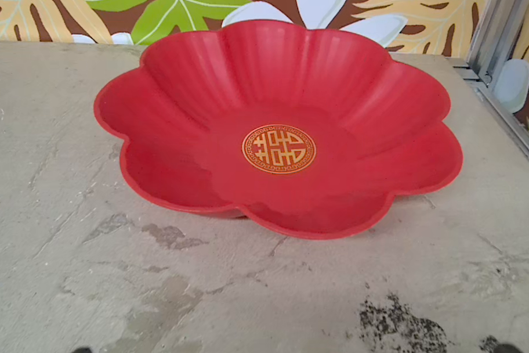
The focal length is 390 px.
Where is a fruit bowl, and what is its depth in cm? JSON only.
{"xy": [277, 123], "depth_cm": 35.1}
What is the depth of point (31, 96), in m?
0.354
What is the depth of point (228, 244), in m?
0.248
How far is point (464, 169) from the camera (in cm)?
32.3
